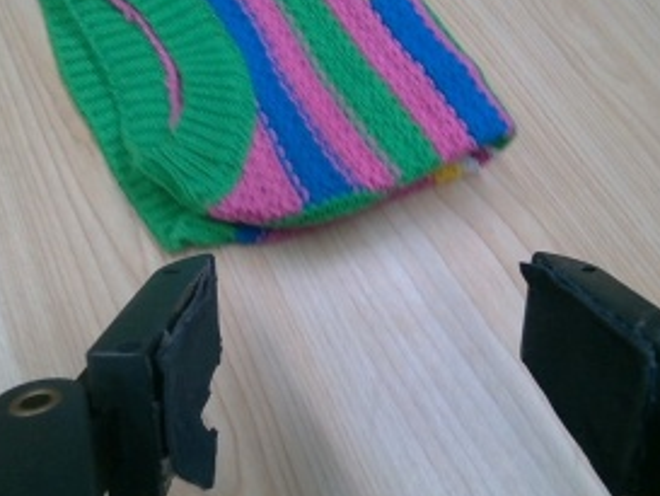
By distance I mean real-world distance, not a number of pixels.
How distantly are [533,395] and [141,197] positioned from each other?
0.465 feet

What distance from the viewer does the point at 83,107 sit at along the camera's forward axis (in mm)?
177

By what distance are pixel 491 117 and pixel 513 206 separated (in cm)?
4.4

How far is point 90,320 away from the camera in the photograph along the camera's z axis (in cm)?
15.1

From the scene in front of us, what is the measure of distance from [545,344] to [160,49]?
15.9 centimetres

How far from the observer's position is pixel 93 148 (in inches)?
6.81

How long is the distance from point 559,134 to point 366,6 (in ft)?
0.328

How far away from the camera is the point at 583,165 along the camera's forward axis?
22.0 cm

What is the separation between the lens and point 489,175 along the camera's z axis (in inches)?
8.11

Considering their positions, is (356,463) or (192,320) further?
(356,463)

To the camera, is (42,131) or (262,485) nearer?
(262,485)

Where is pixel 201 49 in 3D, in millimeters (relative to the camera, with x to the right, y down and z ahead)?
(-45, -70, 184)

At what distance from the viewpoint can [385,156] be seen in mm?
169

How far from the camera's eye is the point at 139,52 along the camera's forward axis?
0.605ft

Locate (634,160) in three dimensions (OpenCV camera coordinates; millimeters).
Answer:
(132, -38, 228)

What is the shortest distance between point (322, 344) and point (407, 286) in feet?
0.118

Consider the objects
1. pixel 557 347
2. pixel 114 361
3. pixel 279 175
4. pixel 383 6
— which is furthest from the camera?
pixel 383 6

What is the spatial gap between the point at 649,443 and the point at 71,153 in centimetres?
17.2

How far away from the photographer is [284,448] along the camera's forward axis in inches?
5.86

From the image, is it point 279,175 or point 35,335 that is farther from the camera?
point 279,175

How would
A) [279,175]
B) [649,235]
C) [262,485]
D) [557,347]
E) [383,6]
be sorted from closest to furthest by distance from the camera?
[557,347] → [262,485] → [279,175] → [383,6] → [649,235]

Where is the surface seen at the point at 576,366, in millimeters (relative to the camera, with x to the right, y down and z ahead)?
(39, 19, 84)

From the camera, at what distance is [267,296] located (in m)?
0.166
